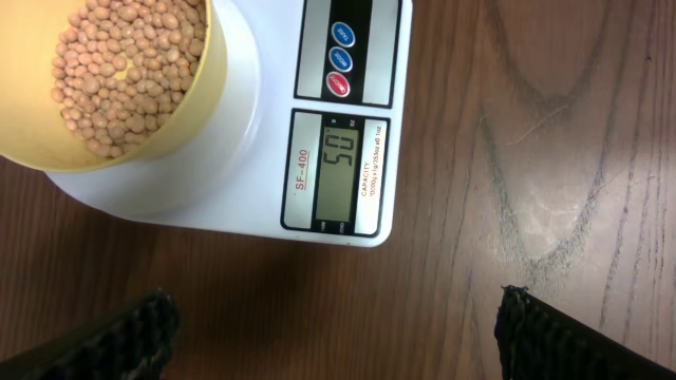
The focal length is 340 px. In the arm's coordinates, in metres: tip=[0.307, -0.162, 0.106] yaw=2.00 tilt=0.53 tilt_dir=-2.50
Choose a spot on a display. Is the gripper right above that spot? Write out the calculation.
Display: pixel (341, 138)
Where the gripper would land: (361, 258)
Error right in the picture: about -0.011 m
Error up in the picture: about 0.070 m
Picture right, in the arm's axes = (cos(yaw), sin(yaw)) = (cos(2.00), sin(2.00)) = (-0.416, 0.909)
Picture up, in the arm's axes = (-sin(yaw), cos(yaw)) = (-0.909, -0.416)
Move = error right * picture right + error up * picture up = -0.011 * (-0.416, 0.909) + 0.070 * (-0.909, -0.416) = (-0.059, -0.039) m
Goal = tip + move = (0.307, -0.162) + (-0.059, -0.039) = (0.248, -0.201) m
Distance to move = sqrt((-0.059)^2 + (-0.039)^2) = 0.071 m
Lined up (within 0.02 m)? 0.071 >= 0.02, so no
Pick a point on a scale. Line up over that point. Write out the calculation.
Scale: pixel (282, 174)
Where the gripper would land: (361, 258)
Error right in the picture: about -0.044 m
Error up in the picture: about 0.049 m
Picture right, in the arm's axes = (cos(yaw), sin(yaw)) = (cos(2.00), sin(2.00)) = (-0.416, 0.909)
Picture up, in the arm's axes = (-sin(yaw), cos(yaw)) = (-0.909, -0.416)
Move = error right * picture right + error up * picture up = -0.044 * (-0.416, 0.909) + 0.049 * (-0.909, -0.416) = (-0.026, -0.060) m
Goal = tip + move = (0.307, -0.162) + (-0.026, -0.060) = (0.281, -0.222) m
Distance to move = sqrt((-0.026)^2 + (-0.060)^2) = 0.065 m
Already lined up (within 0.02 m)? 0.065 >= 0.02, so no
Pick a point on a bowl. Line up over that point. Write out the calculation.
Bowl: pixel (38, 144)
Where the gripper would land: (361, 258)
Error right in the picture: about -0.143 m
Error up in the picture: about 0.058 m
Picture right, in the arm's axes = (cos(yaw), sin(yaw)) = (cos(2.00), sin(2.00)) = (-0.416, 0.909)
Picture up, in the arm's axes = (-sin(yaw), cos(yaw)) = (-0.909, -0.416)
Move = error right * picture right + error up * picture up = -0.143 * (-0.416, 0.909) + 0.058 * (-0.909, -0.416) = (0.007, -0.154) m
Goal = tip + move = (0.307, -0.162) + (0.007, -0.154) = (0.314, -0.316) m
Distance to move = sqrt(0.007^2 + (-0.154)^2) = 0.154 m
Already lined up (within 0.02 m)? 0.154 >= 0.02, so no
